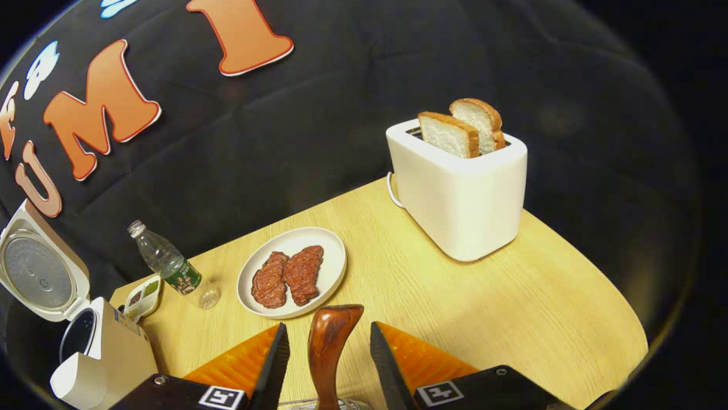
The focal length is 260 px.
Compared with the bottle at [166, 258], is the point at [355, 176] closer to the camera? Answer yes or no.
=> no
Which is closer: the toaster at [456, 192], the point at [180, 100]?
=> The closer one is the toaster at [456, 192].
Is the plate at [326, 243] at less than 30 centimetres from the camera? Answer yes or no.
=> no
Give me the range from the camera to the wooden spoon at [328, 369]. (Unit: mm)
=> Around 120 millimetres.
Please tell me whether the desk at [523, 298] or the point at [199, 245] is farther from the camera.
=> Probably the point at [199, 245].
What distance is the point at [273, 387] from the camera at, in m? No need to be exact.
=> Estimated at 0.08 metres.
